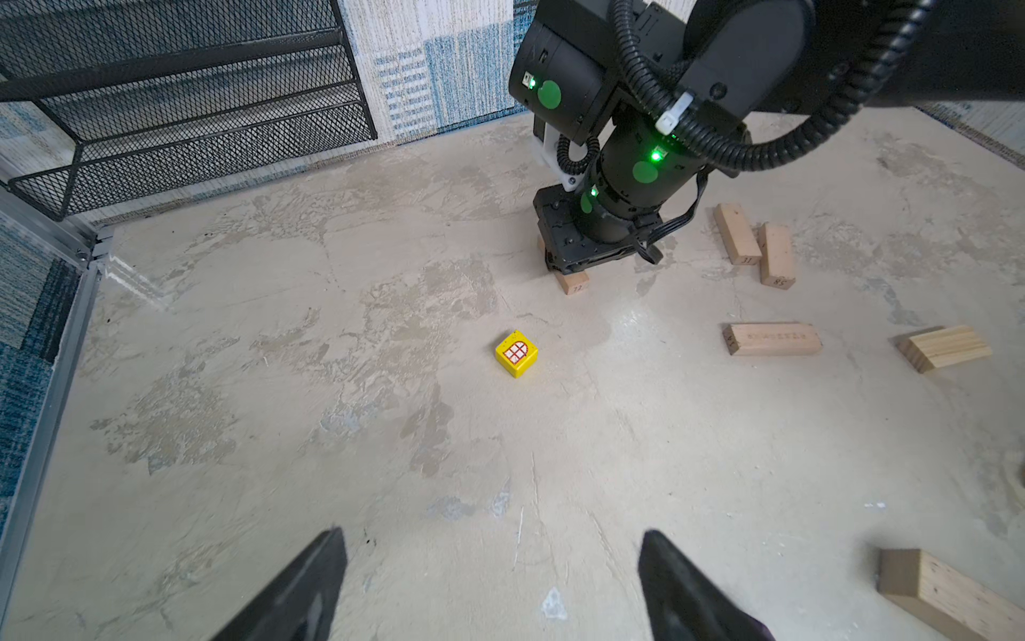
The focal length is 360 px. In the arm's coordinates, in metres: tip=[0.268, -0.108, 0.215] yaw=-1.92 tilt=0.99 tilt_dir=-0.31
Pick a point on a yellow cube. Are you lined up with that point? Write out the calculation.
Yellow cube: pixel (518, 352)
Where the gripper would land if lowered straight down: (504, 526)
Offset right in the picture: about 0.016 m
Offset up in the picture: about 0.129 m
Picture right, in the arm's axes = (cos(yaw), sin(yaw)) = (cos(-1.92), sin(-1.92)) = (-0.342, -0.940)
Picture up, in the arm's axes = (-sin(yaw), cos(yaw)) = (0.940, -0.342)
Move = offset right * picture right + offset up * picture up = 0.016 * (-0.342, -0.940) + 0.129 * (0.940, -0.342) = (0.116, -0.059) m
Target = tip + move = (0.268, -0.108) + (0.116, -0.059) = (0.384, -0.167) m
Distance to move = sqrt(0.116^2 + (-0.059)^2) = 0.130 m
Lined up (within 0.02 m)? 0.130 >= 0.02, so no
